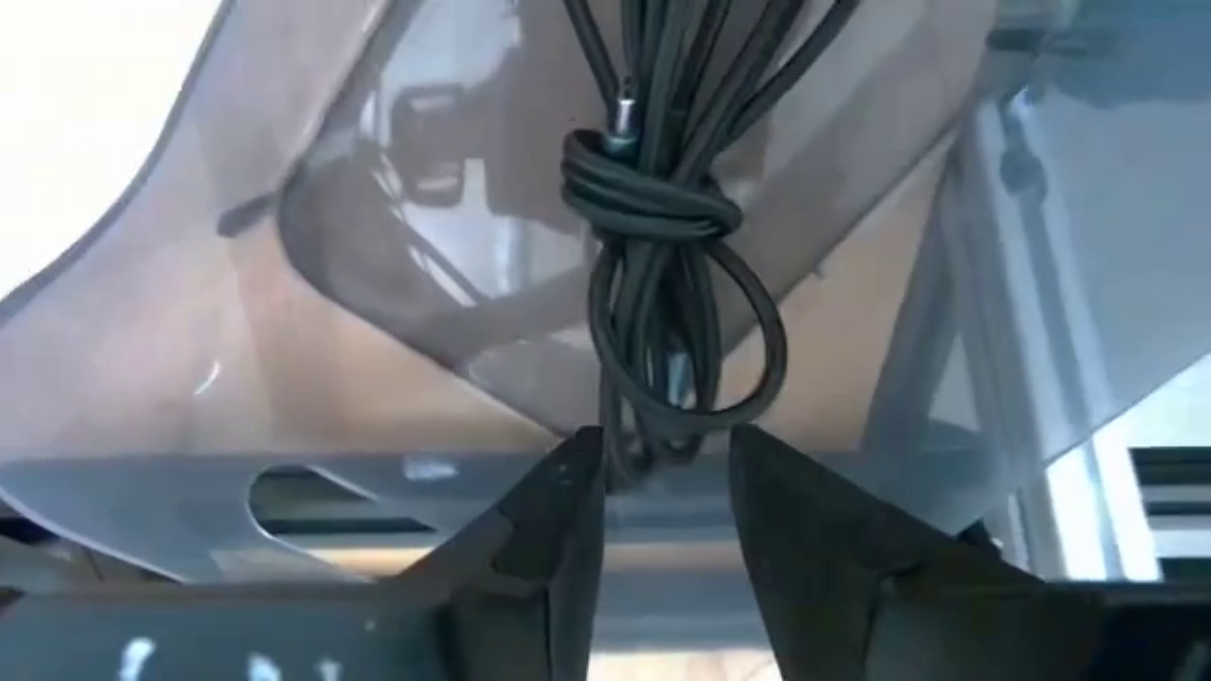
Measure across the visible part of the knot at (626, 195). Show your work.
Real span ~ 3.7 cm
Edges: (562, 170), (725, 235)
Apparent span = sqrt((725 - 562)**2 + (235 - 170)**2) = 175 px
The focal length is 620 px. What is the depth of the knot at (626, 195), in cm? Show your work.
Distance = focal length * real span / apparent span = 620 * 3.7 / 175 = 13.1 cm
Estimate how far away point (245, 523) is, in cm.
20.0
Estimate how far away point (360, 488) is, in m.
0.207
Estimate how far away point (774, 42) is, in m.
0.124
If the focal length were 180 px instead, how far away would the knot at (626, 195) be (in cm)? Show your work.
Distance = focal length * real span / apparent span = 180 * 3.7 / 175 = 3.8 cm
